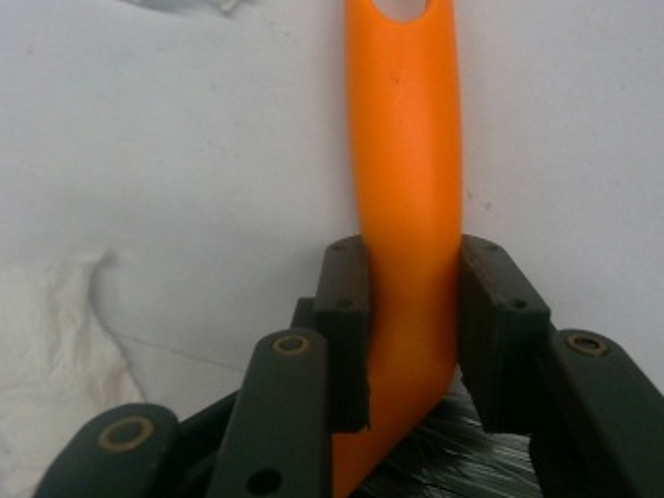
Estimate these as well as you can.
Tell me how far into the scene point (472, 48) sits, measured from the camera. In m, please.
0.105 m, roughly.
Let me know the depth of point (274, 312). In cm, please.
About 11.0 cm from the camera.
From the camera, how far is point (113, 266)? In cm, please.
Roughly 11.2 cm from the viewpoint.
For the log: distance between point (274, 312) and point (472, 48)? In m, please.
Roughly 0.079 m in a straight line.
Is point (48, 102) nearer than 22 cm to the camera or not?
yes
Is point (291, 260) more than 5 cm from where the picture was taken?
yes
